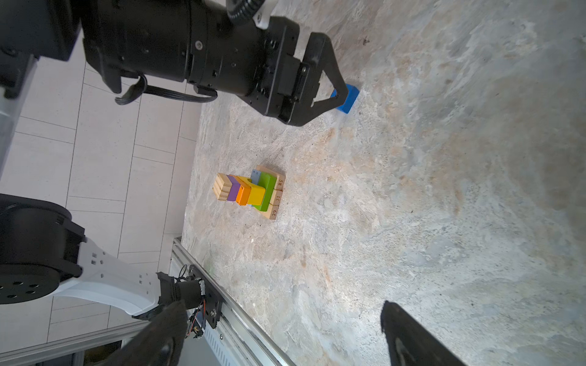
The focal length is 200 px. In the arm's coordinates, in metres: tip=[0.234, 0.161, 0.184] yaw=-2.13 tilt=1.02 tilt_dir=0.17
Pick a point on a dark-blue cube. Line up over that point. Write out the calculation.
Dark-blue cube: at (355, 93)
Spot straight below the gripper: (405, 277)
Error right in the picture ≈ -0.027 m
Error up in the picture ≈ 0.212 m
Picture right, in the arm's axes = (cos(yaw), sin(yaw)) = (cos(-2.13), sin(-2.13)) = (-0.531, -0.848)
Picture up, in the arm's axes = (-sin(yaw), cos(yaw)) = (0.848, -0.531)
Move = error right × picture right + error up × picture up = -0.027 × (-0.531, -0.848) + 0.212 × (0.848, -0.531) = (0.194, -0.090) m
Target = tip + move = (0.234, 0.161) + (0.194, -0.090) = (0.428, 0.071) m
Length of the move = √(0.194² + (-0.090)²) = 0.214 m
Lined up before moving (within 0.02 m)? 0.214 ≥ 0.02, so no
